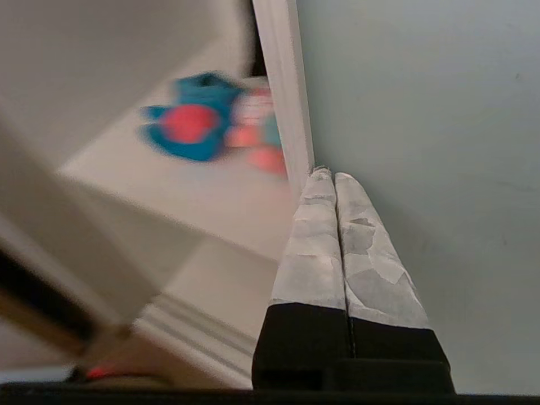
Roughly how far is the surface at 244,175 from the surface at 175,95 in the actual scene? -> 0.164 m or so.
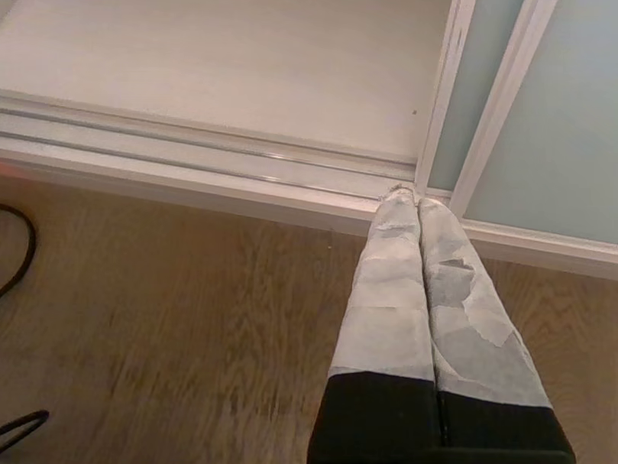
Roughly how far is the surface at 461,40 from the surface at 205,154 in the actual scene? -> 0.452 m or so.
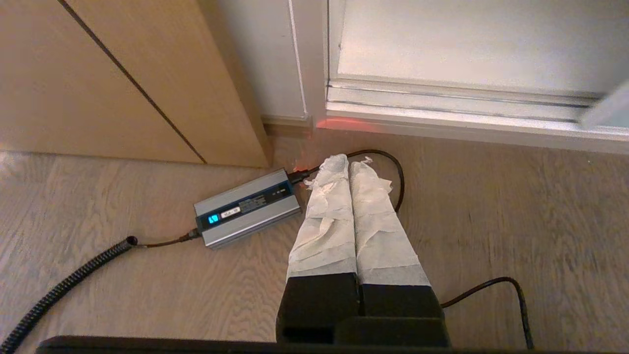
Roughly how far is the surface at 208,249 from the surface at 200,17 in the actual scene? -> 0.516 m or so.
